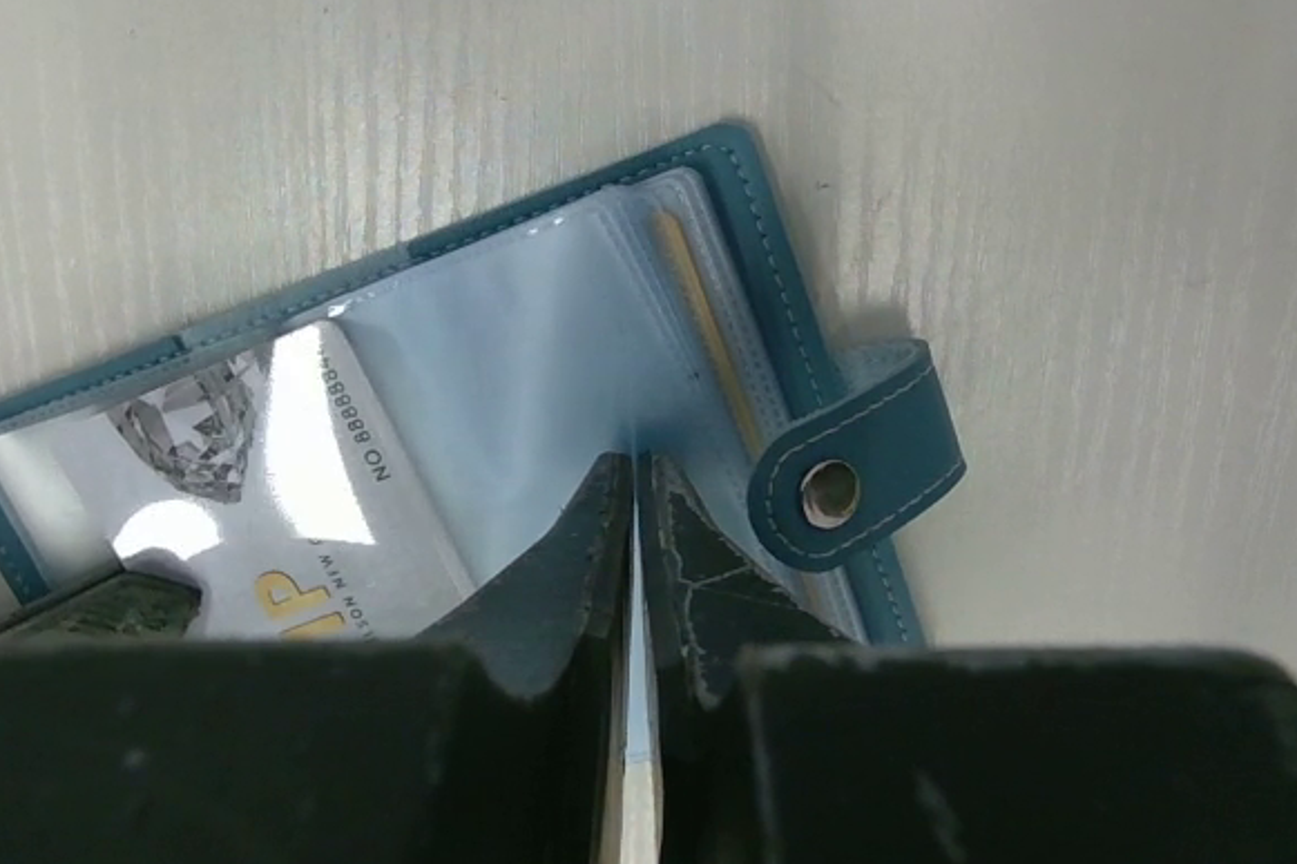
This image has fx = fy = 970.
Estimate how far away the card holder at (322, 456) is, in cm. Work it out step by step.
True span ≈ 14.7 cm
Edges: (73, 375), (937, 385)
Apparent span = sqrt((937 - 73)^2 + (385 - 375)^2) = 864 px
Distance from the camera = focal length * true span / apparent span = 970 * 14.7 / 864 = 16.5 cm
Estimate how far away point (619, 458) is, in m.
0.14
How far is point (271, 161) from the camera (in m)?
0.16
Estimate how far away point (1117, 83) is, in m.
0.14
